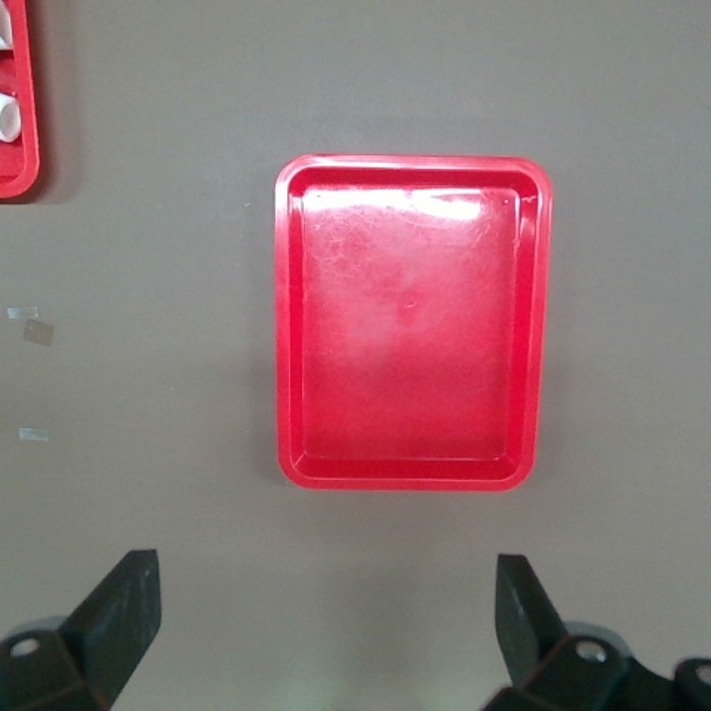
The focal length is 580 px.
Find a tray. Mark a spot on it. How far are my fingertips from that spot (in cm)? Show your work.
Where the fingertips would meet: pixel (333, 566), depth: about 16.4 cm
Tray: pixel (412, 258), depth: about 57.9 cm
Forward = object depth - fingertip depth = 57.9 - 16.4 = 41.5 cm
Right of the fingertips: about 5.3 cm
Down from the fingertips: about -16.0 cm
Total distance = sqrt(forward^2 + right^2 + down^2) = sqrt(41.5^2 + 5.3^2 + (-16.0)^2) = 44.8 cm
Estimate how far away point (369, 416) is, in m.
0.61
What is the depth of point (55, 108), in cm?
55.2
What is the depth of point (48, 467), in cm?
61.9
